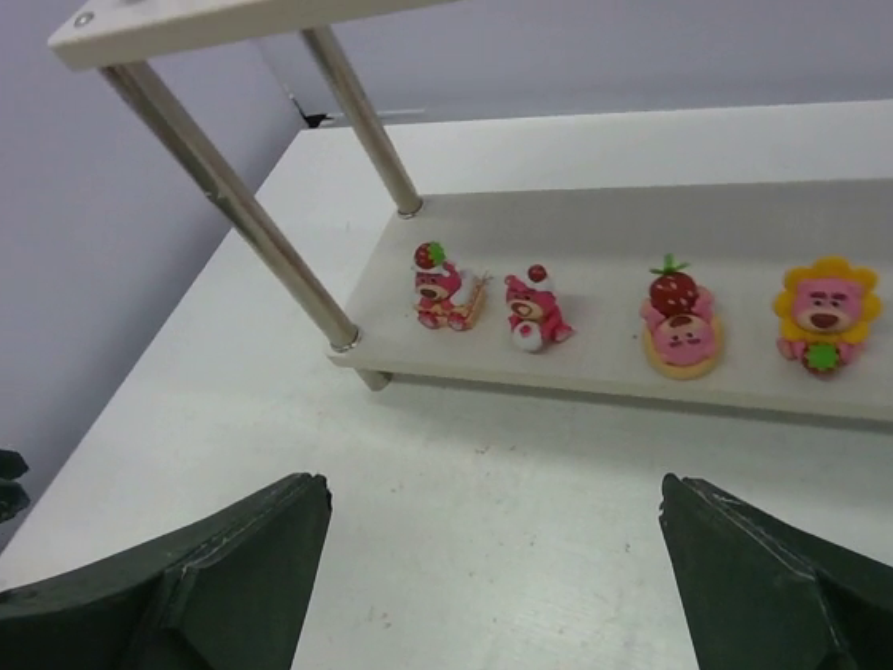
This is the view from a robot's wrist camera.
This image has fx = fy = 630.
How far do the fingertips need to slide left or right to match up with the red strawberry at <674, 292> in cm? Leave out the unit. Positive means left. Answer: -11.7
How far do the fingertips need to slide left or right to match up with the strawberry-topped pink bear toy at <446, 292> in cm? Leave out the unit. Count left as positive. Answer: 3.4
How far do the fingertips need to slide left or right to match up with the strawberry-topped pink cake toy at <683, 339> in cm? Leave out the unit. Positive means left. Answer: -12.2
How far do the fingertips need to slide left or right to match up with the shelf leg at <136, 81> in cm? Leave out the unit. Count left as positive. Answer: 19.3
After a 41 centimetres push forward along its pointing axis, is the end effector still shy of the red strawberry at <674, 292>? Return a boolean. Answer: False
